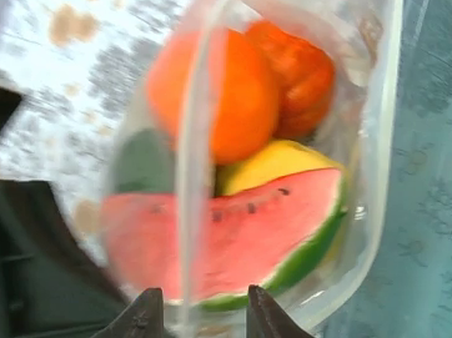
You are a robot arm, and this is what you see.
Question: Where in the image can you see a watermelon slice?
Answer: x=221, y=237

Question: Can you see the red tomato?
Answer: Yes

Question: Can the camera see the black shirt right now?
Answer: No

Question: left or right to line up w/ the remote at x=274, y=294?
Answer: Not visible

